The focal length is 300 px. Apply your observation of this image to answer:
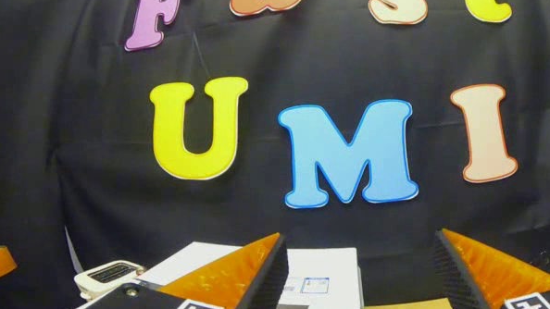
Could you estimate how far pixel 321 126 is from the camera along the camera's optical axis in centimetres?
73.3

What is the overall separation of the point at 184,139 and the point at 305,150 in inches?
13.26

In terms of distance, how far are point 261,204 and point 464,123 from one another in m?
0.585

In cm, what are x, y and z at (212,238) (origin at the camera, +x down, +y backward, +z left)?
(26.3, -77.9, 18.3)

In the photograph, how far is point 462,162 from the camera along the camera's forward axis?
2.124 ft

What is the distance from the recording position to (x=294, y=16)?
75.2 cm

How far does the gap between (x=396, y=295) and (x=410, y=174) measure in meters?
0.388

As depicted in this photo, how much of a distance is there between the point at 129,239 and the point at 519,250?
1133mm

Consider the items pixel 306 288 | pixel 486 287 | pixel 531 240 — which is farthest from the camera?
pixel 531 240

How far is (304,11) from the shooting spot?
0.748 m

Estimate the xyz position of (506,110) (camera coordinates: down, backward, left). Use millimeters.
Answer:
(-119, -615, -623)

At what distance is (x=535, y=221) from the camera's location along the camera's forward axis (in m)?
0.570

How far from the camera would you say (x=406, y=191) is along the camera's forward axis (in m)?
0.681

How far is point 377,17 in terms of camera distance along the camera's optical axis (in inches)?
27.74

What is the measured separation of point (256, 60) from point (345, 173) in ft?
1.355

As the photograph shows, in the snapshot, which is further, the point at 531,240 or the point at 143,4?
the point at 143,4

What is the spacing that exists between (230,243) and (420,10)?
36.35 inches

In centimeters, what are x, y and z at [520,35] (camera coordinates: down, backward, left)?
(-39.6, -58.7, -72.7)

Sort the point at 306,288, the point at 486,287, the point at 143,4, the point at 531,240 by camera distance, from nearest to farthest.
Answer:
the point at 486,287, the point at 306,288, the point at 531,240, the point at 143,4

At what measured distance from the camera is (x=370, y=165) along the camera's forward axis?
70.4 cm

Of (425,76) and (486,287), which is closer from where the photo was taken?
(486,287)

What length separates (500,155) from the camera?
61.7 cm

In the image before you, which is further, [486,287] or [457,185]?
[457,185]
